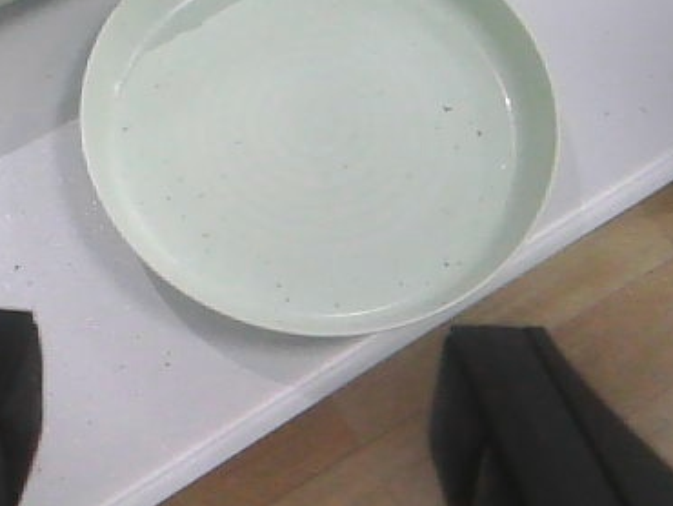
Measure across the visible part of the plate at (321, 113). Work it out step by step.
True span ~ 18.3 cm
Opposite edges: (82, 126), (555, 126)
Span in the image = 555 - 82 = 473 px
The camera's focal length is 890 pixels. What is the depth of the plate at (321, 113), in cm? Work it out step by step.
Depth = focal length * true span / span in the image = 890 * 18.3 / 473 = 34.4 cm
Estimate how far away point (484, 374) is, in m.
0.098
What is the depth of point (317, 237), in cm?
33.9
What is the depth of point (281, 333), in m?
0.327
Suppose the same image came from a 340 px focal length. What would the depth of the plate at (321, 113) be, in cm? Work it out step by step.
Depth = focal length * true span / span in the image = 340 * 18.3 / 473 = 13.2 cm
